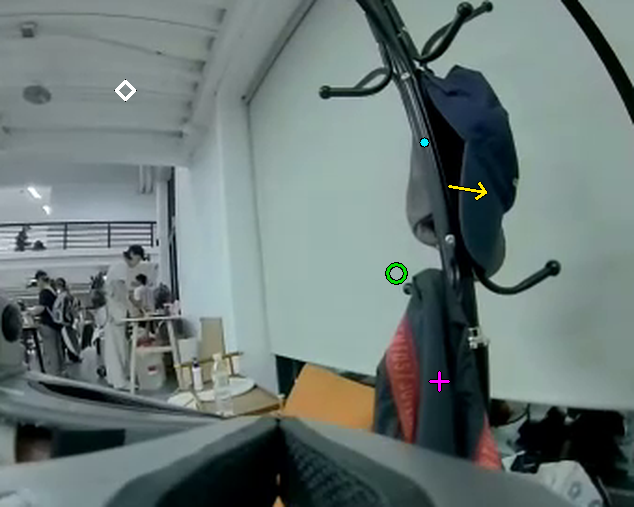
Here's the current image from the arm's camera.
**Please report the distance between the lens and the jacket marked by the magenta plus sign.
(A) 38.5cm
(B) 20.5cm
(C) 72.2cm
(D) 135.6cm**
(B)

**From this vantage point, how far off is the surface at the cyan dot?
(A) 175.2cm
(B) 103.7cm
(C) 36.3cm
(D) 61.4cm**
(C)

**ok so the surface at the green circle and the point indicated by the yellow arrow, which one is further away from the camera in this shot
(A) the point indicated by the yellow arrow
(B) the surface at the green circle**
(B)

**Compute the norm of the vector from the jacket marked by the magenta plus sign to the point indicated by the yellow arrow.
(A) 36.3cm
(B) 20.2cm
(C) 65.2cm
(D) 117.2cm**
(B)

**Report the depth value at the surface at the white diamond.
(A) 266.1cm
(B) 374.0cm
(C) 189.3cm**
(C)

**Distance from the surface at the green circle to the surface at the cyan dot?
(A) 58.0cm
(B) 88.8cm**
(A)

